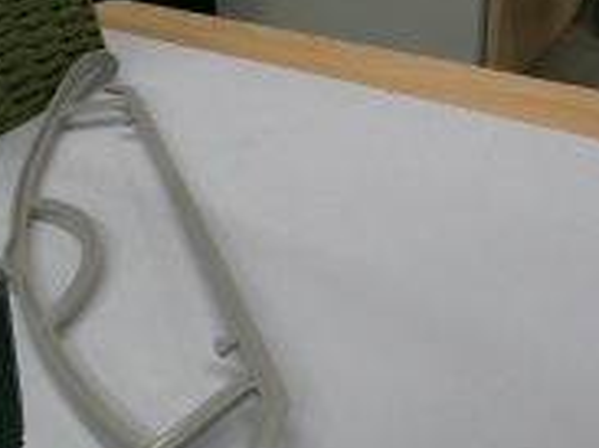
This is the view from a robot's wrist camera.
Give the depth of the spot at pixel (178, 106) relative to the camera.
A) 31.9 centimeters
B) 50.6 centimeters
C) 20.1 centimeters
B
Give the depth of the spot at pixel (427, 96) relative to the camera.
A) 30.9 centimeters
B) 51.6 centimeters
B
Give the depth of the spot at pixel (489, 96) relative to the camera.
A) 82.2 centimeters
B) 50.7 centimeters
B
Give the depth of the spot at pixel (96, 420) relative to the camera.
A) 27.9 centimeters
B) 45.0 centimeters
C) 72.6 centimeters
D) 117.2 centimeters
A
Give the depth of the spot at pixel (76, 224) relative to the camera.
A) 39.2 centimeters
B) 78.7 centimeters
A
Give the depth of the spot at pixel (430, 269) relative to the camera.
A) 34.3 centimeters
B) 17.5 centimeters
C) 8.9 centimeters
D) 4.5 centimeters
A
